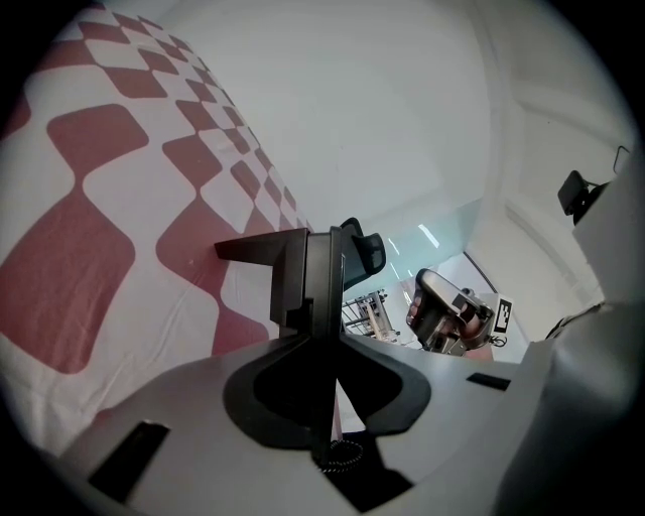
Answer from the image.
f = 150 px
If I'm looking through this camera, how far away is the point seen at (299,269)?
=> about 10.3 cm
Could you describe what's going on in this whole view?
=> A wide-angle, tilted view shows a black gripper at the center, with a red and white checkered cloth filling the left side. Behind it are pale walls, a black chair, and another device with a gripper-like body on the right. Bright strip lights show through a bluish glass-like area in the background.
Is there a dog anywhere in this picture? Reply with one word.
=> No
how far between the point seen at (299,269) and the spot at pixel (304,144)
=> about 101.2 cm
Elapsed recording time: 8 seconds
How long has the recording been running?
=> The recording has been running for 8 seconds.
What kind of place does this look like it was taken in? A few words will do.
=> Indoors, in a white-walled room
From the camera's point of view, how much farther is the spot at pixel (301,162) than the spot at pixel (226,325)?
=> about 78.0 cm
